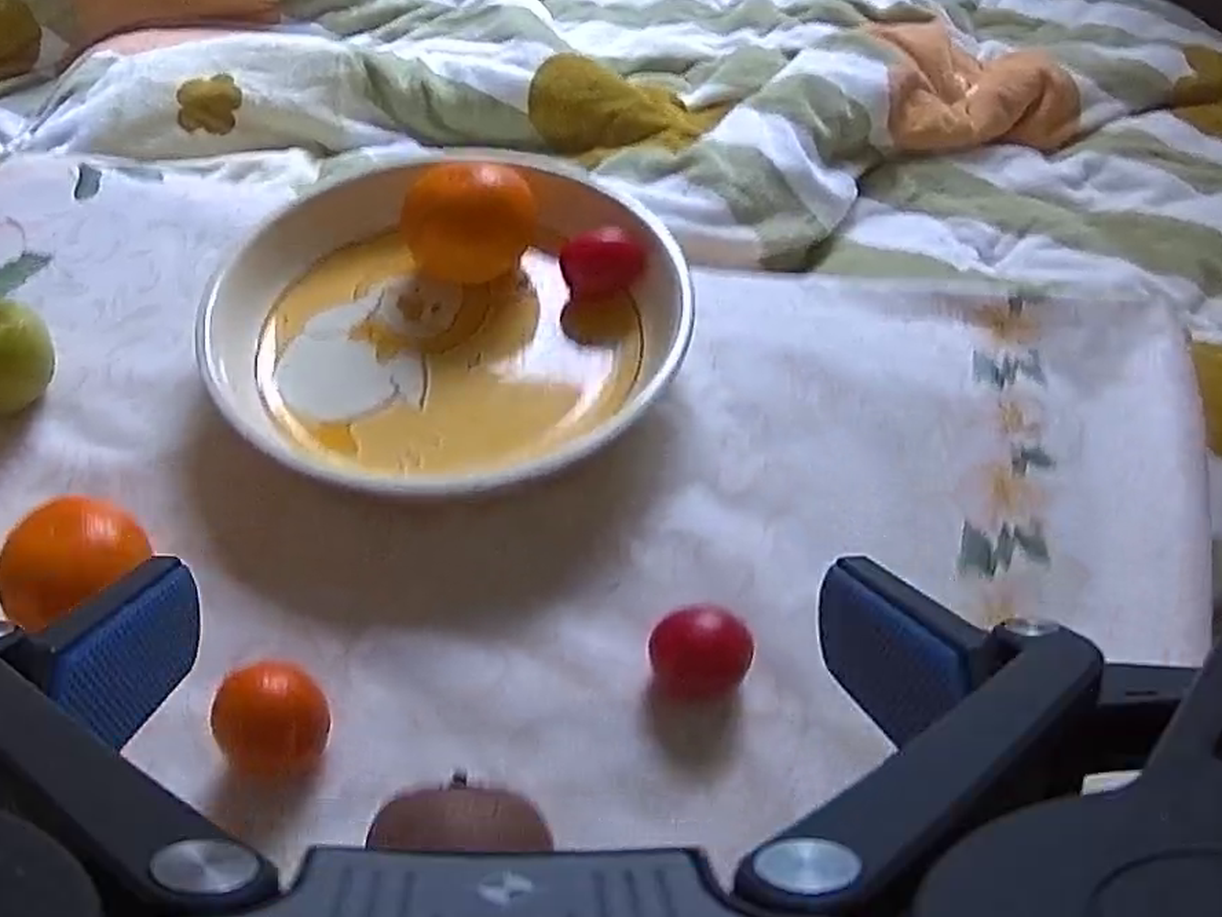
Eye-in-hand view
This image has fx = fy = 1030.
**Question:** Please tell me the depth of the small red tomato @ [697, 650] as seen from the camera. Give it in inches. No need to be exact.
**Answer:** About 12 inches from the camera.

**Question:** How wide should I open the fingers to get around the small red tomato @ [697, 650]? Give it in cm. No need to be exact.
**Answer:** 3 centimeters, roughly.

